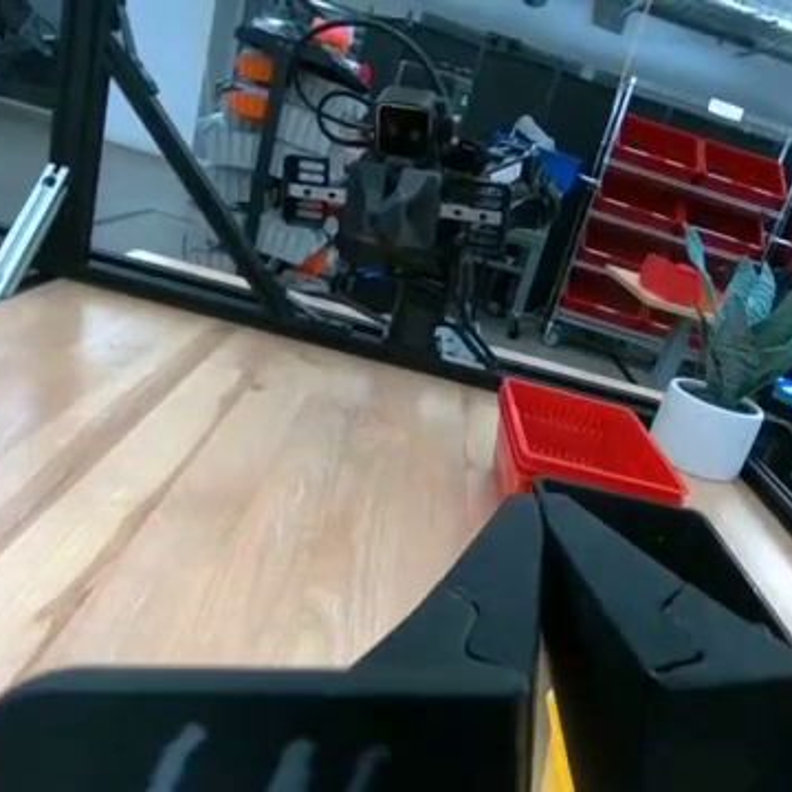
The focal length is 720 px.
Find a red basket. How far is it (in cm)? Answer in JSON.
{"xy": [654, 146], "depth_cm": 384.1}
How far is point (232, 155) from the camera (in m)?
2.545
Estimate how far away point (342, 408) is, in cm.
60.1
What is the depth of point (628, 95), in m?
3.879
